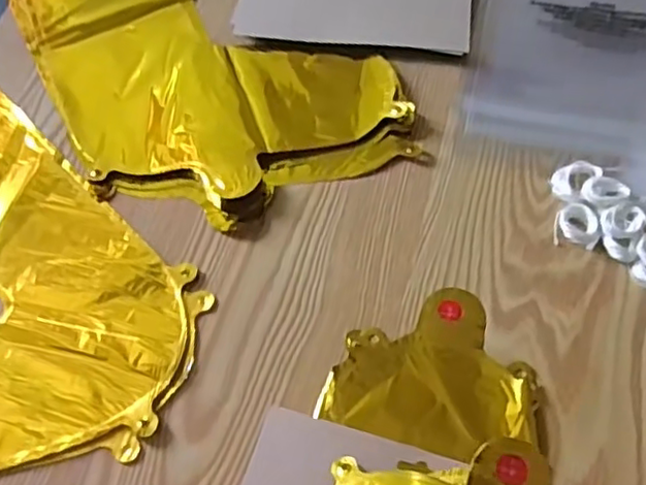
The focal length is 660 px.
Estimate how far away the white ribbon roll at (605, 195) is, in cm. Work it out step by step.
Edges: (580, 192), (631, 193)
Real size ≈ 3.5 cm
Size in the image = √((631 - 580)² + (193 - 192)²) = 51 px
Depth = focal length × real size / size in the image = 660 × 3.5 / 51 = 45.3 cm
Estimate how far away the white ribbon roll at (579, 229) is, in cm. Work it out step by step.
Edges: (576, 201), (576, 245)
Real size ≈ 3.0 cm
Size in the image = 245 - 201 = 44 px
Depth = focal length × real size / size in the image = 660 × 3.0 / 44 = 45.0 cm
